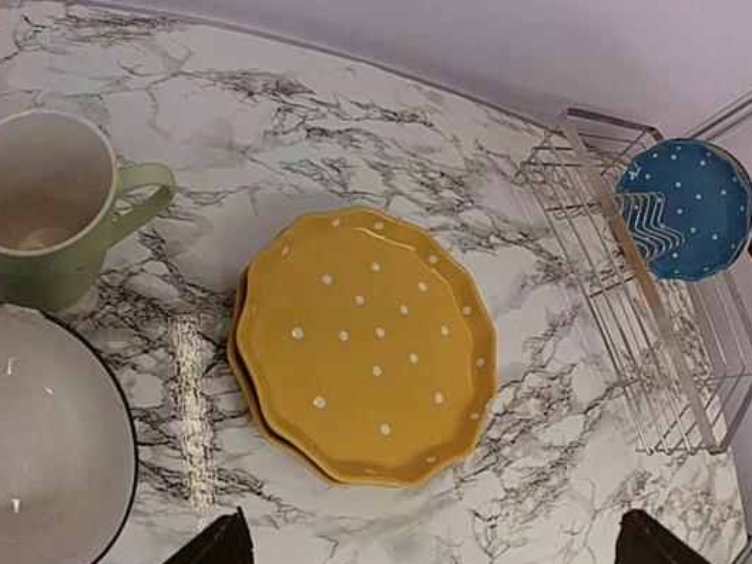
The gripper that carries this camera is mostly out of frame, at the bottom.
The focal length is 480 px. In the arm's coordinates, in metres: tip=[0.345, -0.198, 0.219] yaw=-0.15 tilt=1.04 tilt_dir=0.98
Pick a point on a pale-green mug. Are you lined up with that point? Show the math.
Pale-green mug: pixel (27, 215)
Spot straight below the gripper: (226, 518)
Offset right in the image ≈ -0.157 m
Offset up in the image ≈ 0.145 m
Image right, in the arm's axes = (cos(yaw), sin(yaw)) = (cos(-0.15), sin(-0.15)) = (0.989, -0.149)
Image up, in the arm's axes = (-sin(yaw), cos(yaw)) = (0.149, 0.989)
Move = offset right × image right + offset up × image up = -0.157 × (0.989, -0.149) + 0.145 × (0.149, 0.989) = (-0.134, 0.167) m
New position = tip + move = (0.345, -0.198) + (-0.134, 0.167) = (0.211, -0.031) m
Length of the move = √((-0.134)² + 0.167²) = 0.214 m
Lined up (within 0.02 m)? 0.214 ≥ 0.02, so no
